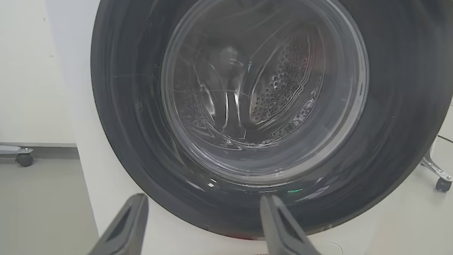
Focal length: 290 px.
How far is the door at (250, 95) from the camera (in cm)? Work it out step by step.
True size: about 45.6 cm
Edge pixels: (94, 95), (452, 95)
Apparent size = 452 - 94 = 358 px
Depth = focal length * true size / apparent size = 290 * 45.6 / 358 = 36.9 cm
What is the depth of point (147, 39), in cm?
38.3
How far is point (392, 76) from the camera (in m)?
0.372
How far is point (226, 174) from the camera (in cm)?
49.2
